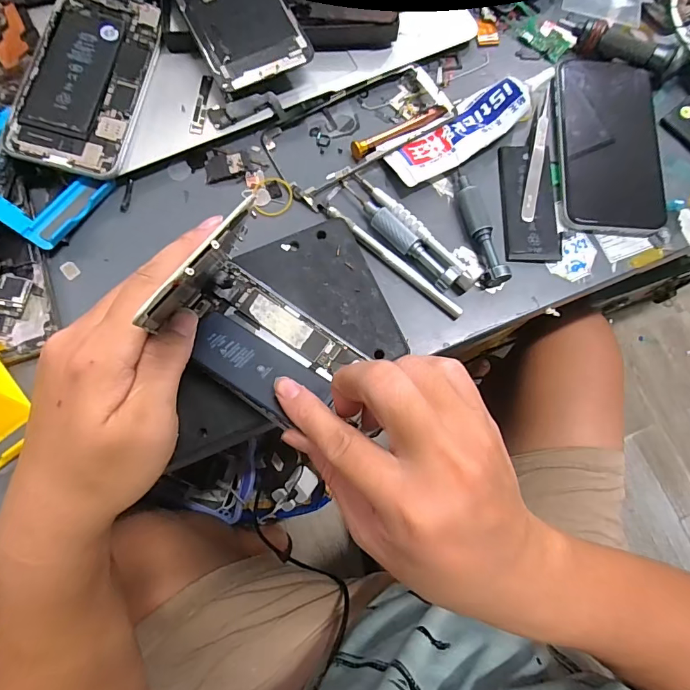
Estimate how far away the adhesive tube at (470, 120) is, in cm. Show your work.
Edges: (397, 176), (553, 68)
Actual span across the view ~ 14.2 cm
Span in pixels = sqrt((553 - 397)**2 + (176 - 68)**2) = 190 px
Focal length ~ 420 px
Distance = focal length * actual span / span in pixels = 420 * 14.2 / 190 = 31.4 cm
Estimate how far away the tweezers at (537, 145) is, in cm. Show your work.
Edges: (547, 85), (527, 223)
Actual span across the view ~ 10.6 cm
Span in pixels = sqrt((547 - 527)**2 + (223 - 85)**2) = 139 px
Distance = focal length * actual span / span in pixels = 420 * 10.6 / 139 = 32.0 cm
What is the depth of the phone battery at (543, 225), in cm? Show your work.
Edges: (524, 145), (534, 262)
Actual span across the view ~ 8.7 cm
Span in pixels = sqrt((534 - 524)**2 + (262 - 145)**2) = 117 px
Distance = focal length * actual span / span in pixels = 420 * 8.7 / 117 = 31.2 cm
